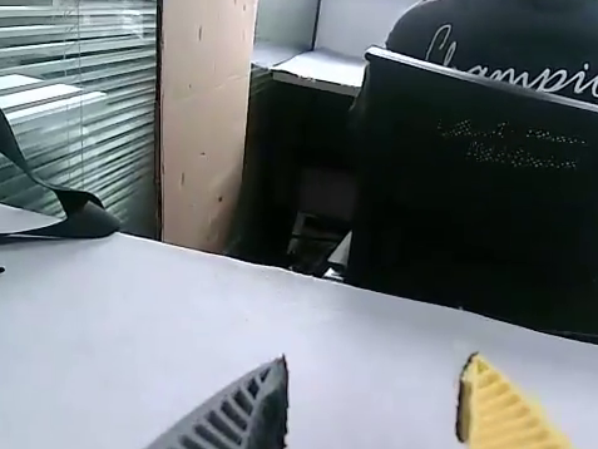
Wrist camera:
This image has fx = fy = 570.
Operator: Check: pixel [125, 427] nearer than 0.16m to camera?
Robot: Nope
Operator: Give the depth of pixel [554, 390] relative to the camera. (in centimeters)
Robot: 35.5cm
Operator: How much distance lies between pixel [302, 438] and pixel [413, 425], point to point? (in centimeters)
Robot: 6.4cm
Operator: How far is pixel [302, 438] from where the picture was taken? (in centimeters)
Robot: 29.0cm
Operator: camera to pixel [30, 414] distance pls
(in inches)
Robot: 10.8in
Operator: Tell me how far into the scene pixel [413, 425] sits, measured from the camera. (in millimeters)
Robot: 309mm
